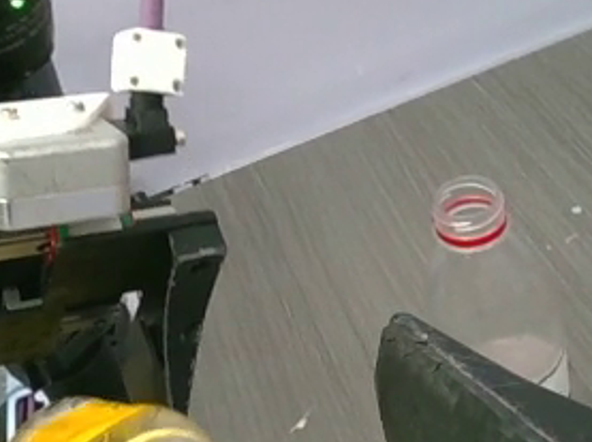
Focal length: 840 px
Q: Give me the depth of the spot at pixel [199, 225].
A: Close to 30.1 centimetres.
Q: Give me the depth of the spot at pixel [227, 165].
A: Close to 91.1 centimetres.
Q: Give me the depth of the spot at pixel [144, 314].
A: Close to 32.4 centimetres.
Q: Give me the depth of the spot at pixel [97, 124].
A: Close to 23.6 centimetres.
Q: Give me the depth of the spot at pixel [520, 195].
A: Close to 70.2 centimetres.
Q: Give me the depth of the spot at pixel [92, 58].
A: Close to 80.2 centimetres.
